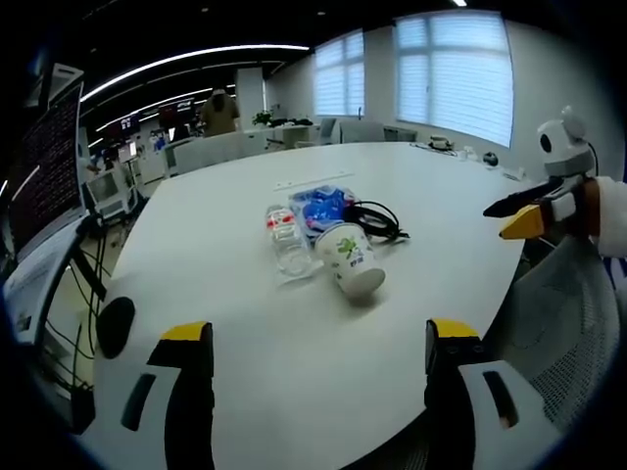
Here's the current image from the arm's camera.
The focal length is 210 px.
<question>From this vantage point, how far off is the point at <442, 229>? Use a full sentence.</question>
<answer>Measured from the camera, the point at <442, 229> is 0.382 m away.</answer>
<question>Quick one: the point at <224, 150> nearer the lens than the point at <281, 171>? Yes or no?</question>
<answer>no</answer>
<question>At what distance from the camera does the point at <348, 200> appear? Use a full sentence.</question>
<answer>Measured from the camera, the point at <348, 200> is 0.425 m away.</answer>
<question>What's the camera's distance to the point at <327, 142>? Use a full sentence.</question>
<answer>In camera coordinates, the point at <327, 142> has a depth of 2.732 m.</answer>
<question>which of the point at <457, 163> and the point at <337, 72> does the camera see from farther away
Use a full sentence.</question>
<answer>As for the point at <457, 163> and the point at <337, 72>, the farther away is the point at <337, 72>.</answer>
